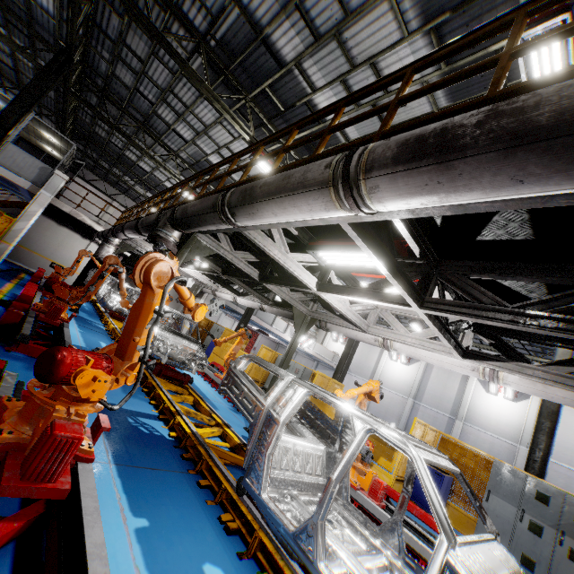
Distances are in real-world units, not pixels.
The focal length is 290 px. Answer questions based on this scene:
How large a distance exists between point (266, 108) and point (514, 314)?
9727mm

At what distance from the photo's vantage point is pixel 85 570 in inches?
66.9

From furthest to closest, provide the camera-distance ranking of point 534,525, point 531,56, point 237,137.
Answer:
point 237,137
point 534,525
point 531,56

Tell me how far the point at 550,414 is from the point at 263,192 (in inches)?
433

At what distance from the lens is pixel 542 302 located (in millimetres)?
3070

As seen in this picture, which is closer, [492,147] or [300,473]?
[492,147]

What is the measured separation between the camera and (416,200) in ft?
6.04

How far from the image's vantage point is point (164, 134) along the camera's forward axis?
14.2 m

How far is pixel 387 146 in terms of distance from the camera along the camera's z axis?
73.4 inches

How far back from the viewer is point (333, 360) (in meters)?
30.9

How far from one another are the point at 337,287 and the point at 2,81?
990 inches

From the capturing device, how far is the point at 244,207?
3.26 meters

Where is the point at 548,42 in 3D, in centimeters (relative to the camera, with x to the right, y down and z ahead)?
(197, -184, 217)

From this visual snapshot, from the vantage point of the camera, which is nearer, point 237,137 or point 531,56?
point 531,56

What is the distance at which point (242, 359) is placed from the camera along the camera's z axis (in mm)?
4609

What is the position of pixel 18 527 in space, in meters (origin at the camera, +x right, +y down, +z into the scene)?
(-1.85, 1.66, 1.98)

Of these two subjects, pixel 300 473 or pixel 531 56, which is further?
pixel 531 56

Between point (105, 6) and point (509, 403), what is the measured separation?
3079 cm

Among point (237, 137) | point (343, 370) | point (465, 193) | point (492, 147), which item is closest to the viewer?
point (492, 147)

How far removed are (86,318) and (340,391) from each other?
10608 mm

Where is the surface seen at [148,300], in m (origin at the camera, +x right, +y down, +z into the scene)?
(-1.34, 0.13, 2.78)

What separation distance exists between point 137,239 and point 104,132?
449 inches

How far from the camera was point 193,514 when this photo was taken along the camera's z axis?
326 centimetres
